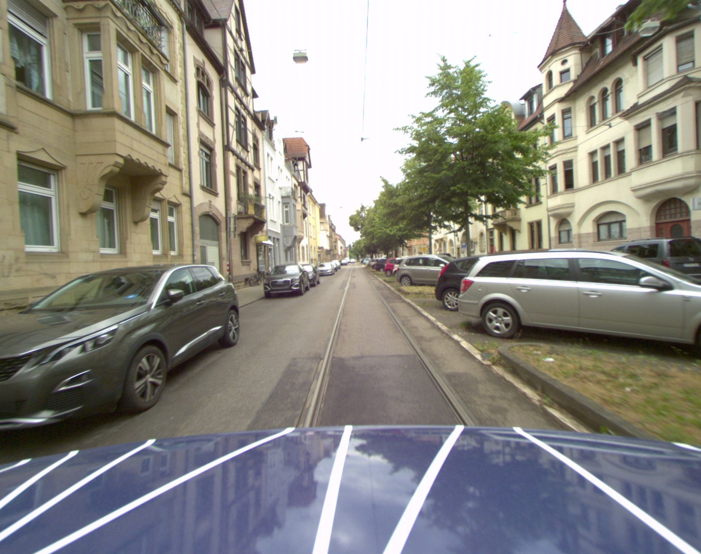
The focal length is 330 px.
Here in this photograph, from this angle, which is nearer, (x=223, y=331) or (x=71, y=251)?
(x=223, y=331)

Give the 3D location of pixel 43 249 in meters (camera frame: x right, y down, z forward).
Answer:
(-7.41, -0.68, 7.86)

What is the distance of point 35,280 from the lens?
7.09 metres

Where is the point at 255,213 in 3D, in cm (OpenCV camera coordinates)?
(-572, -379, 1953)

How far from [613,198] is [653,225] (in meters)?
2.86

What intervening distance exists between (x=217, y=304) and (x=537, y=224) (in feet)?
92.7

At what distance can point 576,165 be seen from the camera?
71.1 ft

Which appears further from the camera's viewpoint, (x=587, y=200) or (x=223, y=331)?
(x=587, y=200)

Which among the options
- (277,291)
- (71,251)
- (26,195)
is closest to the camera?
(26,195)

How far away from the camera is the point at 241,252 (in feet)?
63.2

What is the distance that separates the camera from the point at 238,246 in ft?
61.4

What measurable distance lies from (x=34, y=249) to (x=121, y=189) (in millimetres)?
2900

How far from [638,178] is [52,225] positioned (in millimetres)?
23411

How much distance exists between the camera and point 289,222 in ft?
110

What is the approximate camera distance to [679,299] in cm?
416

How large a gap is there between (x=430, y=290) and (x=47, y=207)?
12.2 metres

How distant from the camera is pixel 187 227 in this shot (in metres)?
13.5

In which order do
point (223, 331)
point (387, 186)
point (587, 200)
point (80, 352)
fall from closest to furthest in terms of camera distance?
point (80, 352)
point (223, 331)
point (387, 186)
point (587, 200)

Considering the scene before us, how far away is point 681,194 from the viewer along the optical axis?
1467 centimetres

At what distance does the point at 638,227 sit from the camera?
17.4 metres

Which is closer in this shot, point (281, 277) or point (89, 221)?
point (89, 221)

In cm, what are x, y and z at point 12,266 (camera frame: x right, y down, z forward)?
(-683, -21, 660)

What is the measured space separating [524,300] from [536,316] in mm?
296
